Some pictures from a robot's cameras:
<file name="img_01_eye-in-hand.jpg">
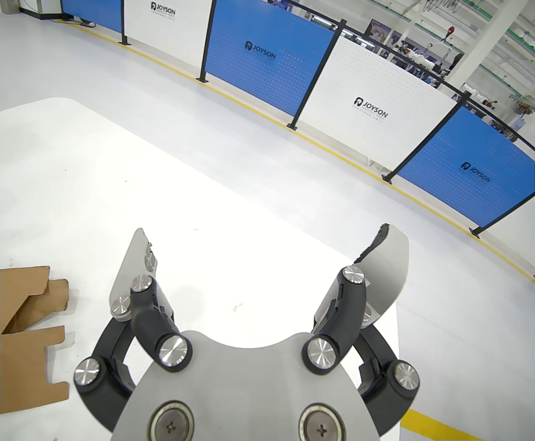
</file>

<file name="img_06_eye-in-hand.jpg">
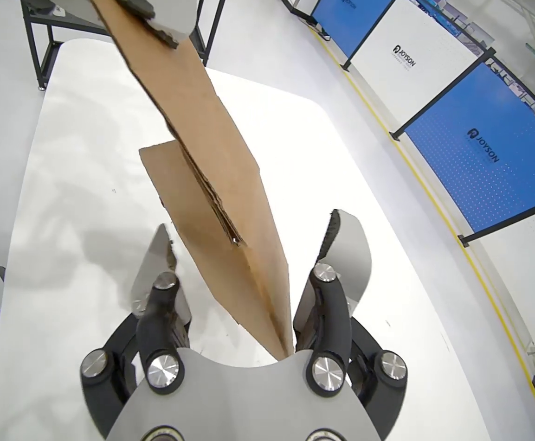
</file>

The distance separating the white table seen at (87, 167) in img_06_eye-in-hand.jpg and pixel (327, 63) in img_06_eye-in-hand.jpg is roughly three hundred sixty centimetres.
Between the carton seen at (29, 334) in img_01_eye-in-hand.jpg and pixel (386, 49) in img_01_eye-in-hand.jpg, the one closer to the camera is the carton seen at (29, 334) in img_01_eye-in-hand.jpg.
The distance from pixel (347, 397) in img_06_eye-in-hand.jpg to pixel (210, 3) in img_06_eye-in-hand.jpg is three hundred twenty centimetres.
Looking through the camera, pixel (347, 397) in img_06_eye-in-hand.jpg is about six centimetres away.
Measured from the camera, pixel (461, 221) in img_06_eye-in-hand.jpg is two hundred forty-three centimetres away.
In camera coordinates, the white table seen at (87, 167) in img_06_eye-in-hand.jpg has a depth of twenty-four centimetres.
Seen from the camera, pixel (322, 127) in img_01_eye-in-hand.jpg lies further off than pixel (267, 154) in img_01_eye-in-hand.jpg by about sixty-two centimetres.
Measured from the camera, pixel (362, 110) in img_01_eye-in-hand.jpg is two hundred thirty-one centimetres away.
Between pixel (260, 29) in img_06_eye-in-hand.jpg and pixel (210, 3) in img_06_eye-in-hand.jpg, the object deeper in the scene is pixel (260, 29) in img_06_eye-in-hand.jpg.
